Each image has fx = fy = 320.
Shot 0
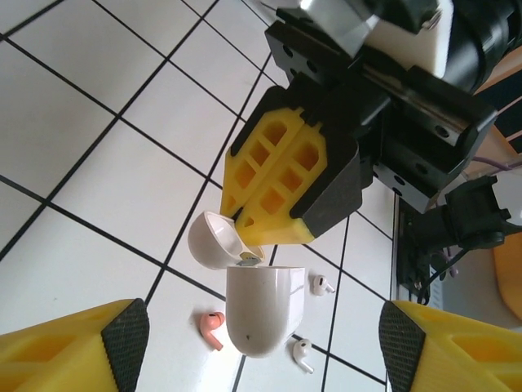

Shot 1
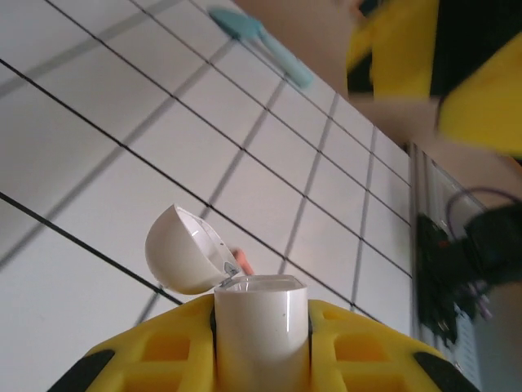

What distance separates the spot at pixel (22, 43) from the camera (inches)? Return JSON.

{"value_in": 11.8}

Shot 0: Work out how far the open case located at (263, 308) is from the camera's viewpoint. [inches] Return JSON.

{"value_in": 3.9}

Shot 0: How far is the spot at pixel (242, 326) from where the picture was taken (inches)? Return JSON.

{"value_in": 4.0}

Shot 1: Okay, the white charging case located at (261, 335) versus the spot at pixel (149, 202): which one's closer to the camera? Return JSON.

{"value": "white charging case located at (261, 335)"}

